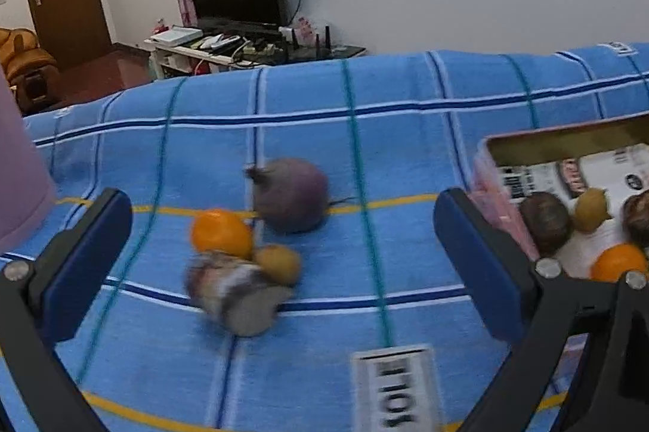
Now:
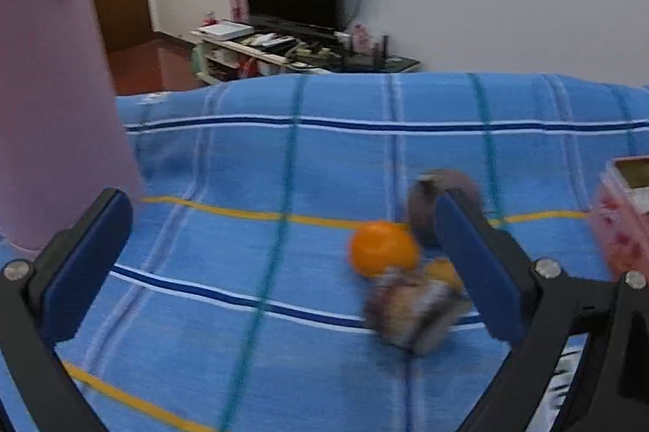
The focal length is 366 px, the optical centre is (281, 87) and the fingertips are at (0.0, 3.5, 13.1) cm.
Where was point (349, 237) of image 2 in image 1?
[191, 224]
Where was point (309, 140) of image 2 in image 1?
[178, 138]
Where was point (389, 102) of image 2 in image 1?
[255, 96]
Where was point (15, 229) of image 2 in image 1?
out of view
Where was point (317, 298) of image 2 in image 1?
[165, 279]
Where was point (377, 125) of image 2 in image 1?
[241, 119]
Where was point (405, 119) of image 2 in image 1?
[268, 111]
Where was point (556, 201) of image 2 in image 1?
[433, 184]
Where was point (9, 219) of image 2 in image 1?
out of view
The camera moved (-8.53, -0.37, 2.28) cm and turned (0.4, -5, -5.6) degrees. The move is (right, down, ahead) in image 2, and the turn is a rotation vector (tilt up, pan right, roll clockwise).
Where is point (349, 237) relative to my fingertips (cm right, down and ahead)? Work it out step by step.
Same point in image 1: (191, 224)
Lens distortion: too large to triangulate
Depth ≈ 22.3 cm
Right of the camera ≈ 4.5 cm
Down from the camera ≈ 9.8 cm
Offset = (right, down, depth) − fingertips = (4.5, 9.8, 22.3) − (0.0, 3.5, 13.1) = (4.5, 6.3, 9.2) cm
Between the fingers? no
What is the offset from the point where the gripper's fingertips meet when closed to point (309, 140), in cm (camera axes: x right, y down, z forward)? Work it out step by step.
Same point in image 1: (178, 138)
Lens distortion: small
Without the rotation = (178, 138) rotated by (-0.4, 5, 5.6) degrees = (207, 131)
Parallax in x = 207 − 309 = -102 px
Pixels from centre = 207 − 281 = -74 px
Depth = (focal length × move right − pixels from centre × move ahead) ÷ parallax = (366 × (-8.53) − (-74) × 2.28) ÷ (-102) = (-3121.98 − (-168.72)) ÷ (-102) = -2953.26 ÷ (-102) = 29.0 cm
Right of the camera = (x − centre x) × depth ÷ focal length = (309 − 281) × 29.0 ÷ 366 = 2.2 cm
Down from the camera = (y − centre y) × depth ÷ focal length = (140 − 87) × 29.0 ÷ 366 = 4.2 cm
Offset = (right, down, depth) − fingertips = (2.2, 4.2, 29.0) − (0.0, 3.5, 13.1) = (2.2, 0.7, 15.9) cm
Between the fingers? no
